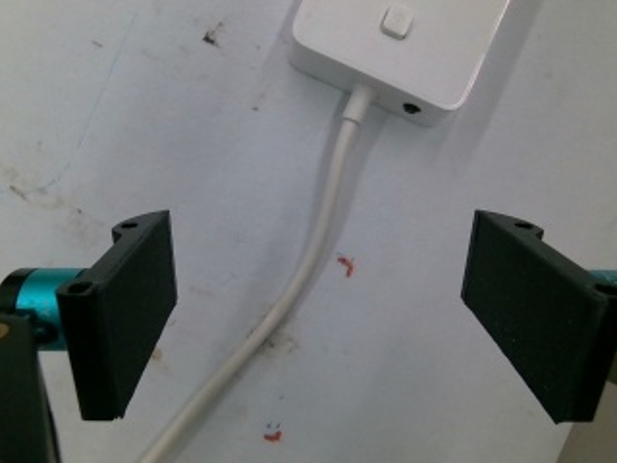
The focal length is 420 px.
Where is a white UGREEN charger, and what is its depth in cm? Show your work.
Location: (407, 45)
Endpoints: (292, 62), (481, 62)
Size in the image = 481 - 292 = 189 px
Real size ≈ 8.7 cm
Depth = focal length * real size / size in the image = 420 * 8.7 / 189 = 19.3 cm
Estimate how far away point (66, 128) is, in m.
0.21
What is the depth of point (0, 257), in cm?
21.5
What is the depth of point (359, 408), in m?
0.22
